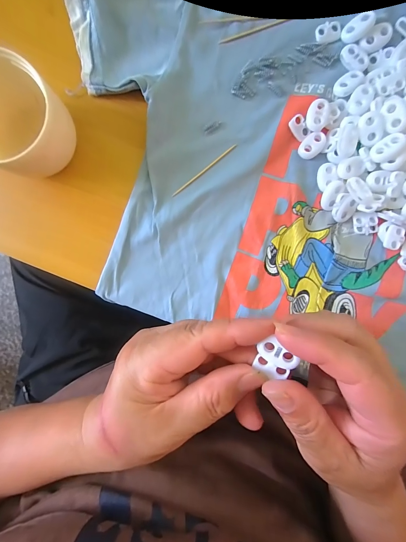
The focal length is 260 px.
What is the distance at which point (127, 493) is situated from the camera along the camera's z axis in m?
0.173

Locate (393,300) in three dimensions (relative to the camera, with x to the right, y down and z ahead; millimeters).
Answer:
(154, 24, 209)

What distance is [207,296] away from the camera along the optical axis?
207 millimetres

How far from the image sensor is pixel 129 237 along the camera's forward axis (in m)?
0.205

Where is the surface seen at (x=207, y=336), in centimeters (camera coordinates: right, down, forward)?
(0.2, 3.3, 13.0)

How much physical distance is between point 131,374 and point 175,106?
0.188 meters

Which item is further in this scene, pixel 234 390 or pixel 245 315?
pixel 245 315

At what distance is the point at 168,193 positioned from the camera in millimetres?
204

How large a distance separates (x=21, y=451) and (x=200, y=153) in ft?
0.815

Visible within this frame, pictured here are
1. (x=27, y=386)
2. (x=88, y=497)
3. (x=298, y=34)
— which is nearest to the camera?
(x=88, y=497)

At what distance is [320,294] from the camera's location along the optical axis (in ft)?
0.682

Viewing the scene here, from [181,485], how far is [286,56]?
1.055 feet

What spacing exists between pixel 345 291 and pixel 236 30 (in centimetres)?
21.8

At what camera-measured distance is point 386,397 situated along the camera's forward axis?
11.6cm

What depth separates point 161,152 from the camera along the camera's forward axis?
0.199 meters

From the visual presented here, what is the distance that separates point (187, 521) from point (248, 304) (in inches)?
5.67

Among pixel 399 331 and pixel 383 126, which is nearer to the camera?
pixel 383 126

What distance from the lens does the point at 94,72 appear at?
192mm

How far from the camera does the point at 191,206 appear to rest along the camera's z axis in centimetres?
20.4

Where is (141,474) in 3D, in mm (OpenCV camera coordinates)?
(-44, 144, 184)

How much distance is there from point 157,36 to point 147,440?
27.3 centimetres

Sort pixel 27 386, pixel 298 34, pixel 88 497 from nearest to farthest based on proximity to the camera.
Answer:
pixel 88 497 < pixel 298 34 < pixel 27 386

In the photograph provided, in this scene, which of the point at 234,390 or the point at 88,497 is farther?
the point at 88,497
